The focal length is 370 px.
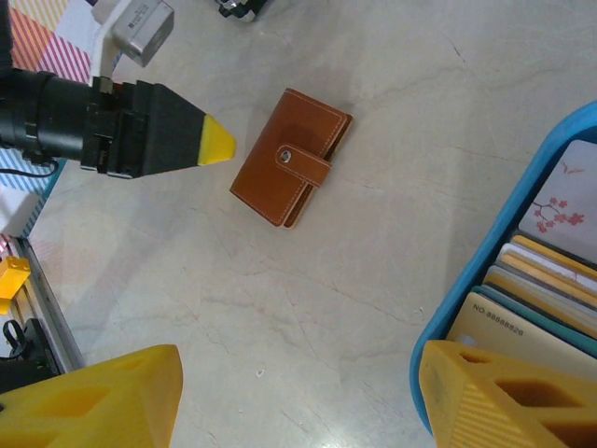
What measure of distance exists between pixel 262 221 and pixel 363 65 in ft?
0.52

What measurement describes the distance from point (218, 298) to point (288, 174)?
130mm

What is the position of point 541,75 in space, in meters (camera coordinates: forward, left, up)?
(0.227, -0.154, 0.094)

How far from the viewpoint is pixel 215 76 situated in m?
0.42

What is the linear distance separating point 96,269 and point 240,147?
25.9 centimetres

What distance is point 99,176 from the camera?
0.52m

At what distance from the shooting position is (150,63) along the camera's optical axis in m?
0.52

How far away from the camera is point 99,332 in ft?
1.40

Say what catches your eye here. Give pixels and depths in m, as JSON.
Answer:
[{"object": "card holder", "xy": [291, 157], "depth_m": 0.294}, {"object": "blue tray", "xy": [481, 269], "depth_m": 0.195}]

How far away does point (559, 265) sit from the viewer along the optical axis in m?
0.18

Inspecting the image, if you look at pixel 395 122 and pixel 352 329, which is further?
pixel 395 122

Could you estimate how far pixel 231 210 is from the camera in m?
0.35

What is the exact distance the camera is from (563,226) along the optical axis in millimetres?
180

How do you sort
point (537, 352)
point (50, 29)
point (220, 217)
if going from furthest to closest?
point (50, 29), point (220, 217), point (537, 352)

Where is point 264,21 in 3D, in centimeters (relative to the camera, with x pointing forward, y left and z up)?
(39.5, 3.2, 22.2)

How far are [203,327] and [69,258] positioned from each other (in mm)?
297

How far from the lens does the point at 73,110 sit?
242mm

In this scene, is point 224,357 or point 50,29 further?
point 50,29
